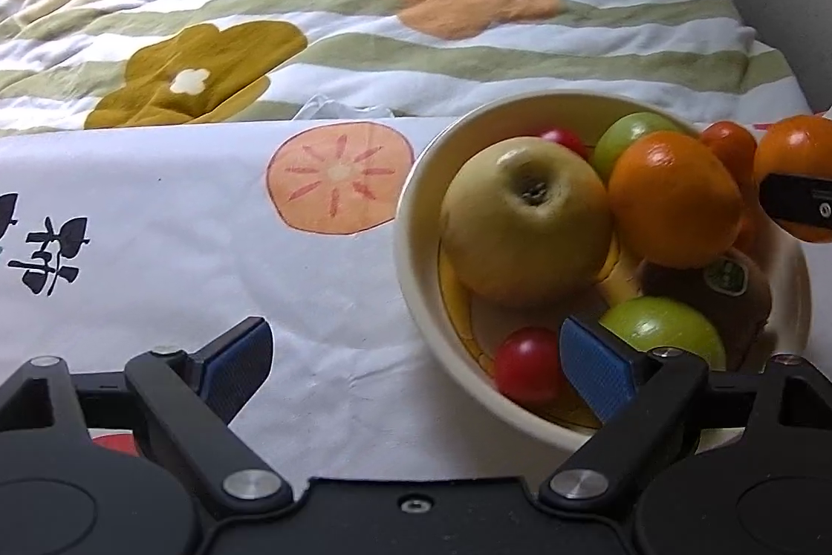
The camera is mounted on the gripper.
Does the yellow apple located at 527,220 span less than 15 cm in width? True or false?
true
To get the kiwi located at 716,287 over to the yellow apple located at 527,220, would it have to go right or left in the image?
left
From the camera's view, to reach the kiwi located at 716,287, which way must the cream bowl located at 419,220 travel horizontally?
right
